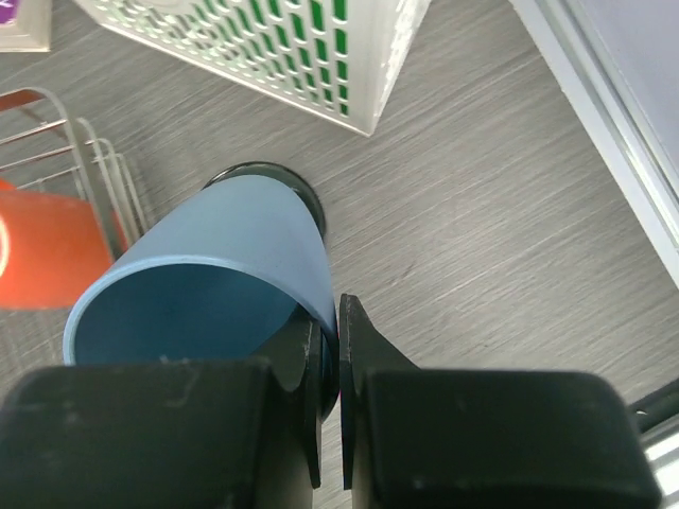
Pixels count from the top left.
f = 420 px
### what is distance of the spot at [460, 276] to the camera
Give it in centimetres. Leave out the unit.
34.5

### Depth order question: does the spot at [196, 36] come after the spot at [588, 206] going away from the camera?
no

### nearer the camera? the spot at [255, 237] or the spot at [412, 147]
spot at [255, 237]

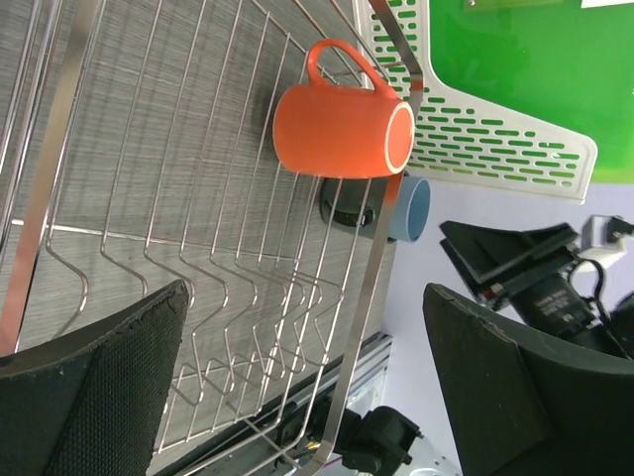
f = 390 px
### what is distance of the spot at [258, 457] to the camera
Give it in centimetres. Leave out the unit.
47.9

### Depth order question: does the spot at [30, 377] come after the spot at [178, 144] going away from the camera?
no

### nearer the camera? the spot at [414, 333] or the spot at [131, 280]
spot at [131, 280]

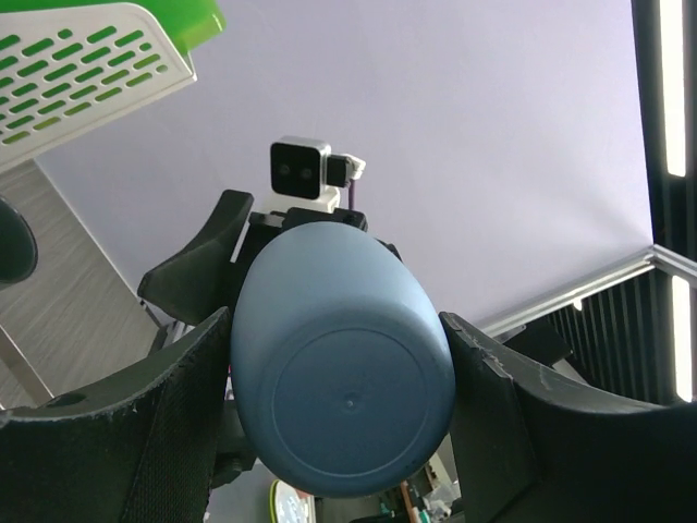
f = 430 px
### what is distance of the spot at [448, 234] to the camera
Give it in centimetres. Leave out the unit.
79.1

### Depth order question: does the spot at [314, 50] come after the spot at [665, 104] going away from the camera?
no

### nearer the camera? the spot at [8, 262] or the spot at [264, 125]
spot at [8, 262]

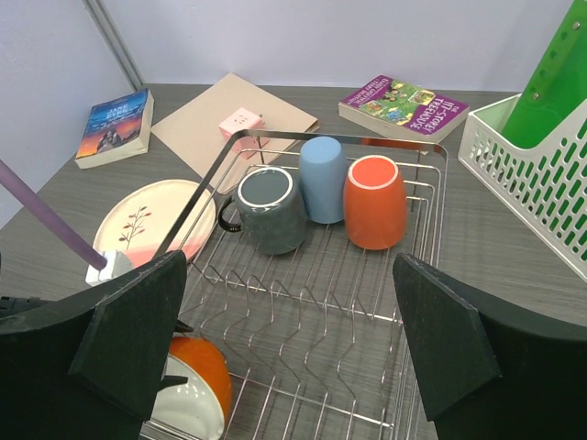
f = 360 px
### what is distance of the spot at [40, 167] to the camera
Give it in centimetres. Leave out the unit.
74.5

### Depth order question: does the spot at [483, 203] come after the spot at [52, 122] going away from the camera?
no

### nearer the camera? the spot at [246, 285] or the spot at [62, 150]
spot at [246, 285]

